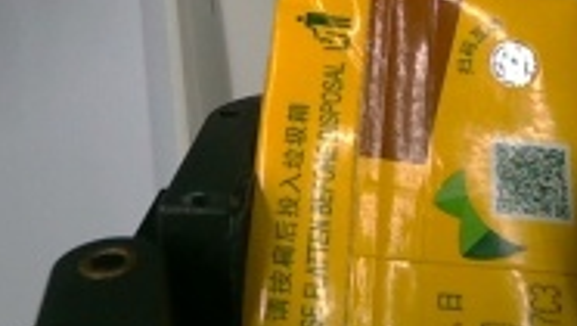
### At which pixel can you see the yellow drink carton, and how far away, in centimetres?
(420,237), 8.2 cm

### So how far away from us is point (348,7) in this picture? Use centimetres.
about 9.0 cm

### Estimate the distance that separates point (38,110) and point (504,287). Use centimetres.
about 25.4 cm

